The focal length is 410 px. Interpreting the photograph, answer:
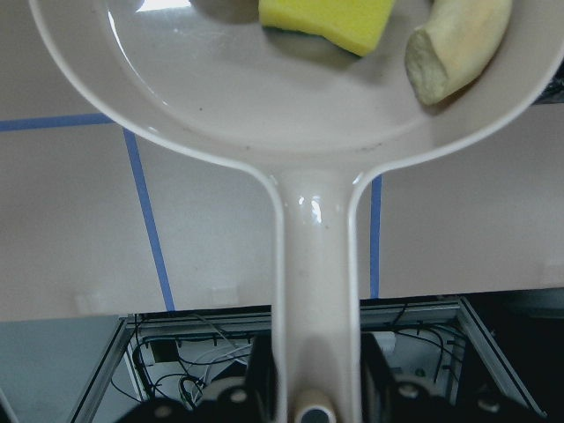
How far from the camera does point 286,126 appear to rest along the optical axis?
8.45 inches

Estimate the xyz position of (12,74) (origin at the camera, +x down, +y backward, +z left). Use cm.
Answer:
(-12.2, -35.9, 23.8)

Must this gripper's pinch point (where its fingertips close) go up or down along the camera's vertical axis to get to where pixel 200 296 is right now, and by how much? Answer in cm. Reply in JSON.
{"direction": "down", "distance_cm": 3.7}

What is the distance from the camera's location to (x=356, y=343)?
0.470 feet

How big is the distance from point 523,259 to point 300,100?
367 mm

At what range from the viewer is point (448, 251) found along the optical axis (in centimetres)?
44.9

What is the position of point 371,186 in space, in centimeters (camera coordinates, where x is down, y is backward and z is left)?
(-2.7, -41.4, -8.9)

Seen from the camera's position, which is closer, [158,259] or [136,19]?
[136,19]

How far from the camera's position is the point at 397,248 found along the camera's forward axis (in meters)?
0.446

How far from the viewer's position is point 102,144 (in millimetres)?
388

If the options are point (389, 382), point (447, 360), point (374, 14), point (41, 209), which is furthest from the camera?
point (447, 360)

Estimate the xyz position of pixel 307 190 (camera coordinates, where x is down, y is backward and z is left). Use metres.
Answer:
(-0.008, -0.154, -0.009)

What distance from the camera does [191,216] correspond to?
0.424 meters

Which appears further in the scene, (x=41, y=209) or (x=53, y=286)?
(x=53, y=286)

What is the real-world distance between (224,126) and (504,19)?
5.78 inches

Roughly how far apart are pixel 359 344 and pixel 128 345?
1.365m

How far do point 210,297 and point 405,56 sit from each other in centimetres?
34.2

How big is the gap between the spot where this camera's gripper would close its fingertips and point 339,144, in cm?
10.8

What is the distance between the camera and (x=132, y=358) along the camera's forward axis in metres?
1.358

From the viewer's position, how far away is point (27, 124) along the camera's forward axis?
377 millimetres

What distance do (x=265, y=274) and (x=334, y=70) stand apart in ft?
0.929

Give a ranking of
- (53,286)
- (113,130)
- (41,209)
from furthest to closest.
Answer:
(53,286) → (41,209) → (113,130)

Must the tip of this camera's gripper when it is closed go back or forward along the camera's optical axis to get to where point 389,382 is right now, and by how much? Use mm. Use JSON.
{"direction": "back", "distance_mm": 41}

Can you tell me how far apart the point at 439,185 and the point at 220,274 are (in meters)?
0.250

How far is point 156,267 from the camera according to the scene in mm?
447

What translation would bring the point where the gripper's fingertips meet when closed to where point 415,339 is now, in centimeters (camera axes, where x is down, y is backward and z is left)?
(36.2, -119.2, -42.5)

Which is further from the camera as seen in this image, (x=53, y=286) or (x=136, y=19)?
(x=53, y=286)
